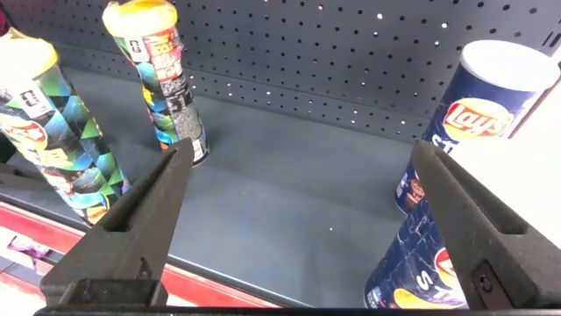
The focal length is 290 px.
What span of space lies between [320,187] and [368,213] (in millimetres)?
71

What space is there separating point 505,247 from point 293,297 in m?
0.259

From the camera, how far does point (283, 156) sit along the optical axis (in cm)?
43.5

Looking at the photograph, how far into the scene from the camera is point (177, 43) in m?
0.287

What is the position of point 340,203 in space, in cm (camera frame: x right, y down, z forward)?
(8.2, 5.8, 37.9)

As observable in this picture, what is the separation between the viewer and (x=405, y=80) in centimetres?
39.8

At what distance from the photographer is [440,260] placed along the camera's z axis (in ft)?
0.500

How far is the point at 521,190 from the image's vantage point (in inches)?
5.12

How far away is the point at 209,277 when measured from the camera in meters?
0.310

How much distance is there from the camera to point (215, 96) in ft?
1.725

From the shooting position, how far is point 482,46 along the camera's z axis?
0.248 meters

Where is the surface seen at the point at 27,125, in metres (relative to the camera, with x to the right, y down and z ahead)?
(-0.191, -0.027, 0.218)

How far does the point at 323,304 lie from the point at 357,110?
0.952 feet

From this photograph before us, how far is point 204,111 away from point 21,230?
0.987 ft

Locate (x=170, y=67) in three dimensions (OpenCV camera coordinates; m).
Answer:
(-0.110, -0.094, 0.292)

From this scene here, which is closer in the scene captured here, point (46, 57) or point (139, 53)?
point (46, 57)

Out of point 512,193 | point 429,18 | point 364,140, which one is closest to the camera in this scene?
point 512,193

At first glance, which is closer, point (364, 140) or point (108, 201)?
point (108, 201)

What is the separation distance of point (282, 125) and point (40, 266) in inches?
28.72

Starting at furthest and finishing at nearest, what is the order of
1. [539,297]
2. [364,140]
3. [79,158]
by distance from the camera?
[364,140] > [79,158] > [539,297]

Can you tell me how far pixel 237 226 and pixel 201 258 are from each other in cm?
5.5

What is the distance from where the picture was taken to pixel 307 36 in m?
0.400

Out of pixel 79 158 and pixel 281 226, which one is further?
pixel 281 226
